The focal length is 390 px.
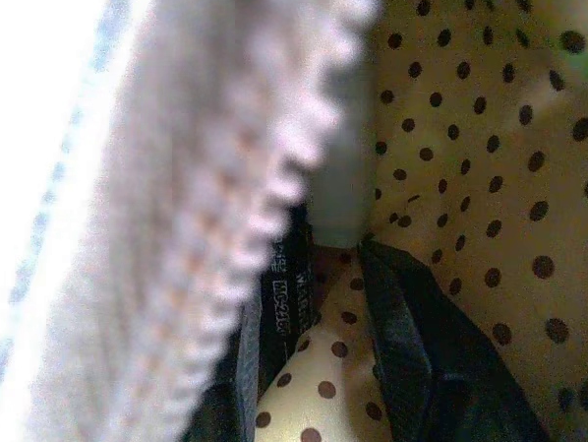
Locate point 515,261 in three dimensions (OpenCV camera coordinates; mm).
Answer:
(37, 7, 65)

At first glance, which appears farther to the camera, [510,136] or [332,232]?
[332,232]

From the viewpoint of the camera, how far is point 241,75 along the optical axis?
0.041 meters

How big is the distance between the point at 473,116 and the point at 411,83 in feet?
0.050

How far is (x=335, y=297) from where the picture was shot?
99 millimetres

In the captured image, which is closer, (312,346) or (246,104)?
(246,104)

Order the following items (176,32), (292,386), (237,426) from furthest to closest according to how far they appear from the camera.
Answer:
(292,386)
(237,426)
(176,32)

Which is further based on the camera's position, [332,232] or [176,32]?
[332,232]

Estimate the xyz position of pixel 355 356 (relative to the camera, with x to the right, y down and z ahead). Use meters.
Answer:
(0.014, 0.031, 0.088)

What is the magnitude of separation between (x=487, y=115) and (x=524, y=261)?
30mm

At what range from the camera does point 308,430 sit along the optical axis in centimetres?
8.0

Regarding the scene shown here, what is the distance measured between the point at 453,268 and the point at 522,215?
0.82 inches

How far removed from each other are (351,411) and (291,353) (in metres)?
0.021

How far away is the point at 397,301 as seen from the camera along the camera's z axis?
2.73 inches

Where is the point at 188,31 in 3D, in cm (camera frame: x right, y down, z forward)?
(-1.1, -1.9, 3.9)

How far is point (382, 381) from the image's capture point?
74 millimetres

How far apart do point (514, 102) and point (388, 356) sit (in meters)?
0.051

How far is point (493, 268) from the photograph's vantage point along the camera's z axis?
7.0 cm

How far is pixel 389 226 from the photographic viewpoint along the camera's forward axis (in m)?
0.099

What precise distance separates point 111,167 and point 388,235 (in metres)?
0.072

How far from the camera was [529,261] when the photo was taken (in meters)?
0.062

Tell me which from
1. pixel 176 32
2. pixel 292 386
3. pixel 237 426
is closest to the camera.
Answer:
pixel 176 32

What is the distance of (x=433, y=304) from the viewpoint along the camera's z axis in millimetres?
68
